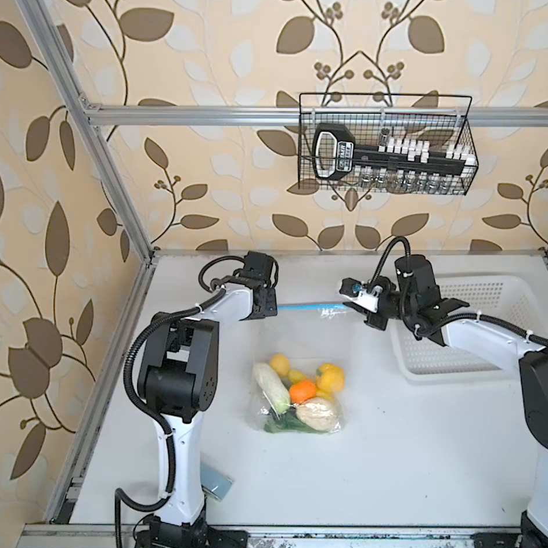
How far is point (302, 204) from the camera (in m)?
1.135
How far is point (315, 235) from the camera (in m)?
1.226
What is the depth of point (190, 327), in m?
0.608
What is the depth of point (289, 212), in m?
1.158
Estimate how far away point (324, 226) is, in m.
1.201
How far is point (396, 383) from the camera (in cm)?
97.2
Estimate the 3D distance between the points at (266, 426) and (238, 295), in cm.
30.6
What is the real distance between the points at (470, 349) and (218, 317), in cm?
38.5
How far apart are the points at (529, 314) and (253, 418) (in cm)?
66.6
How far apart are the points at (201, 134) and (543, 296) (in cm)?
95.8
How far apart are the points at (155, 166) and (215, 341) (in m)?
0.650
